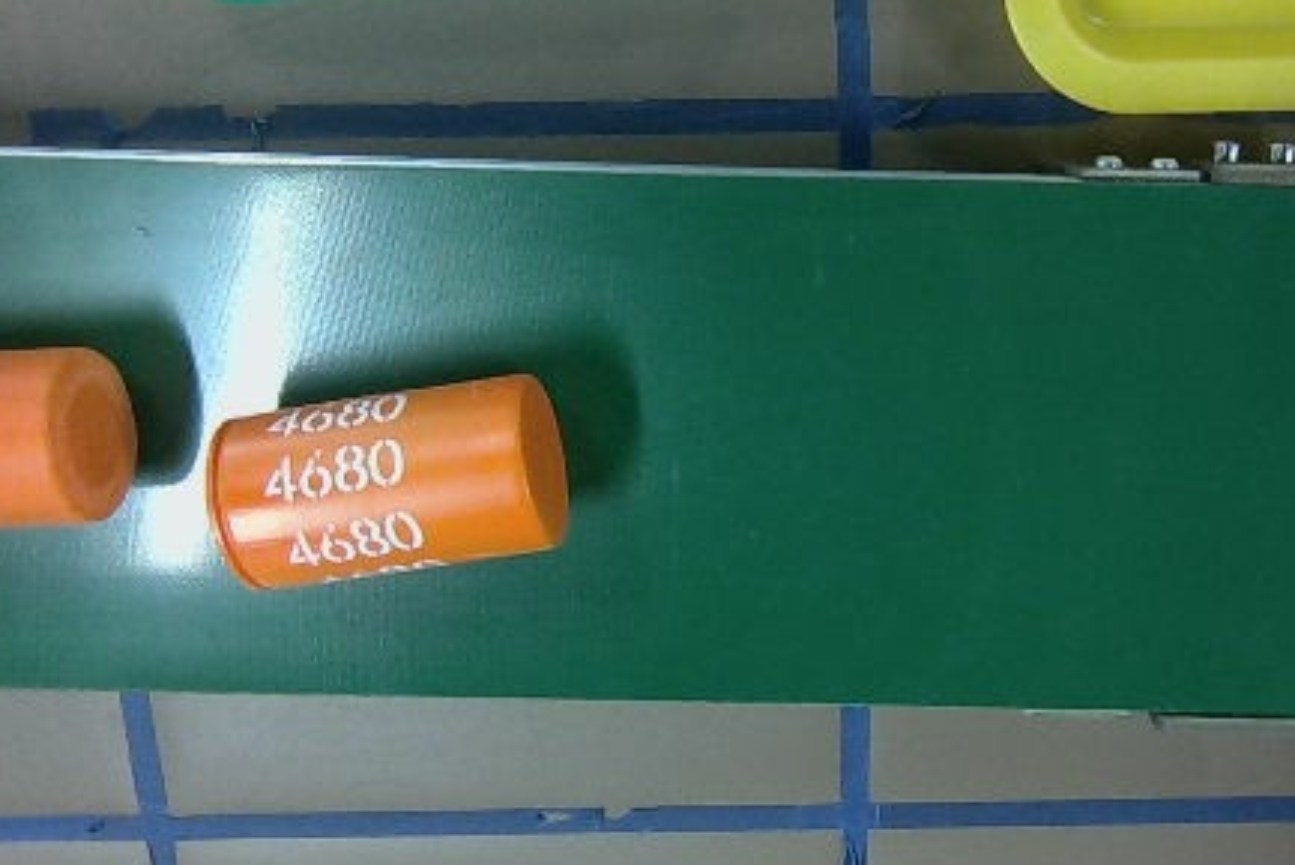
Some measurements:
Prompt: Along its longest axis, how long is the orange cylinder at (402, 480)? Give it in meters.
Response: 0.090

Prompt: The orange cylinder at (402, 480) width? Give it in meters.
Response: 0.046

